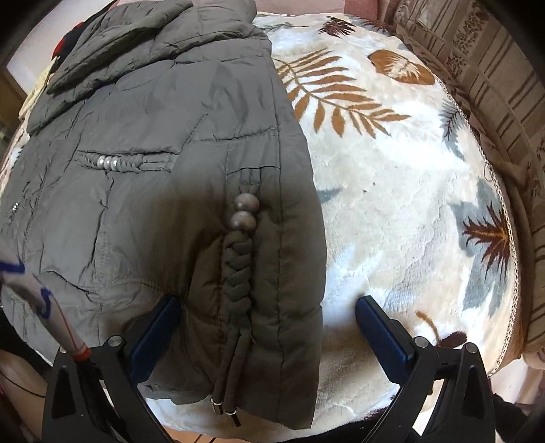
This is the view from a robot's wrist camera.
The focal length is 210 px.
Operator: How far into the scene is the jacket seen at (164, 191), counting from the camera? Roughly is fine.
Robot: roughly 102 mm
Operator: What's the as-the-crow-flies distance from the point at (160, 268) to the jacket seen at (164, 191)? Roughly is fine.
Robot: roughly 41 mm
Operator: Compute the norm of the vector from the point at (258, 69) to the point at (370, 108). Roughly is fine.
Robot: roughly 108 mm
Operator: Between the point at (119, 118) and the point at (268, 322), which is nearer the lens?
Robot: the point at (268, 322)
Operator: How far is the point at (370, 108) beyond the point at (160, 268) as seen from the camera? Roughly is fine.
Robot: roughly 58 mm
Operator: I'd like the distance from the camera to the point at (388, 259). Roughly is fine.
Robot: roughly 109 mm
